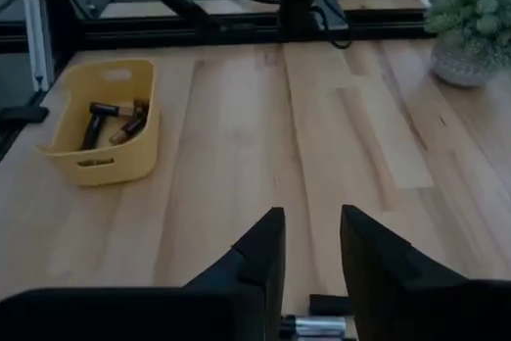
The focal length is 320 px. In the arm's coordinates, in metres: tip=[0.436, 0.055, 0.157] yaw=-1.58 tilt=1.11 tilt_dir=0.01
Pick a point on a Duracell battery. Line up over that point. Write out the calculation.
Duracell battery: pixel (134, 125)
Spot straight below the gripper: below the image
Offset right in the image ≈ -0.182 m
Offset up in the image ≈ 0.227 m
Image right, in the arm's axes = (cos(yaw), sin(yaw)) = (cos(-1.58), sin(-1.58)) = (-0.009, -1.000)
Image up, in the arm's axes = (-sin(yaw), cos(yaw)) = (1.000, -0.009)
Move = offset right · image right + offset up · image up = -0.182 · (-0.009, -1.000) + 0.227 · (1.000, -0.009) = (0.229, 0.180) m
Target = tip + move = (0.436, 0.055) + (0.229, 0.180) = (0.665, 0.235) m
Length of the move = √(0.229² + 0.180²) = 0.291 m
Already lined up (within 0.02 m)? 0.291 ≥ 0.02, so no
